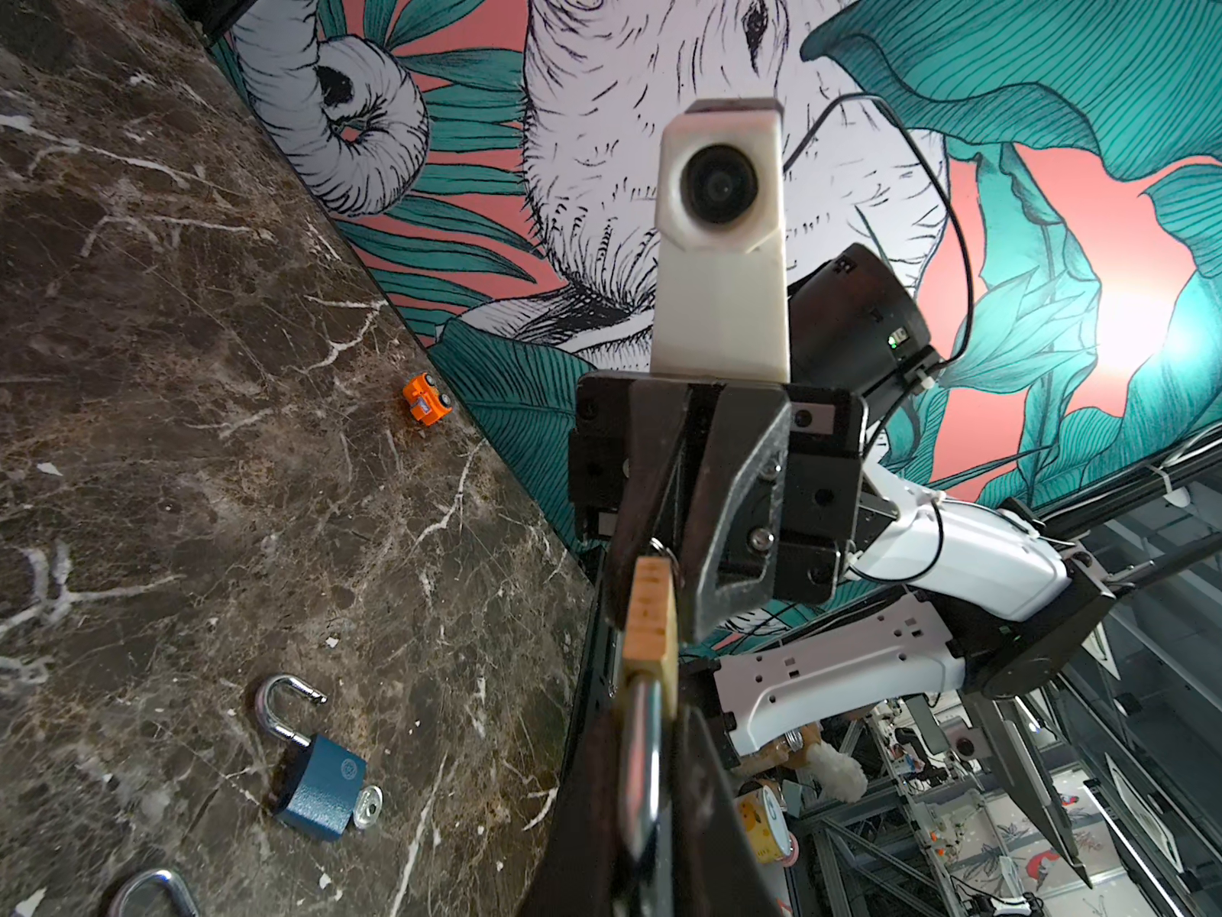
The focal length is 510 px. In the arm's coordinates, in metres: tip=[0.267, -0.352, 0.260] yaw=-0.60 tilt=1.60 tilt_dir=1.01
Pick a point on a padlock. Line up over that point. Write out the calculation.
Padlock: pixel (324, 800)
Going straight down, the gripper lands: below the image
Gap right in the image ≈ 0.058 m
Gap up in the image ≈ 0.109 m
Image right, in the arm's axes = (cos(yaw), sin(yaw)) = (cos(-0.60), sin(-0.60)) = (0.825, -0.565)
Image up, in the arm's axes = (-sin(yaw), cos(yaw)) = (0.565, 0.825)
Move = gap right · image right + gap up · image up = 0.058 · (0.825, -0.565) + 0.109 · (0.565, 0.825) = (0.109, 0.057) m
New position = tip + move = (0.267, -0.352) + (0.109, 0.057) = (0.376, -0.295) m
Length of the move = √(0.109² + 0.057²) = 0.123 m
Lined up before the move (within 0.02 m)? 0.123 ≥ 0.02, so no
